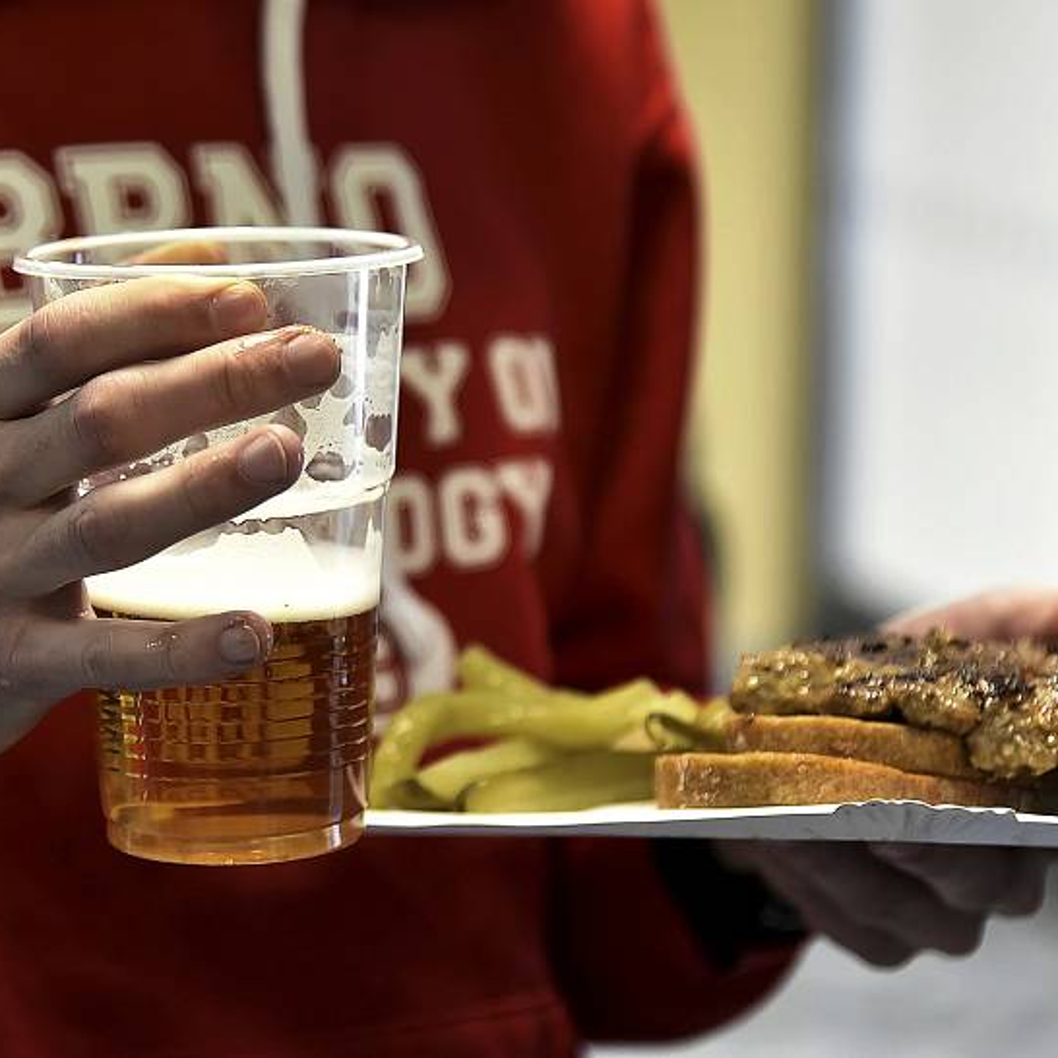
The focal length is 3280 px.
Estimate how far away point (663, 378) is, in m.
1.04
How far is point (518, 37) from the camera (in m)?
1.01
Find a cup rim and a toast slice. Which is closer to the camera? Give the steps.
Cup rim: pixel (303, 266), depth ≈ 71.7 cm
Toast slice: pixel (855, 743), depth ≈ 83.9 cm
Compare the depths: 71.7 < 83.9
Closer: cup rim
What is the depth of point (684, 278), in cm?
104.6
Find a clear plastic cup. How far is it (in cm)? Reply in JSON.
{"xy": [260, 560], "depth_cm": 74.1}
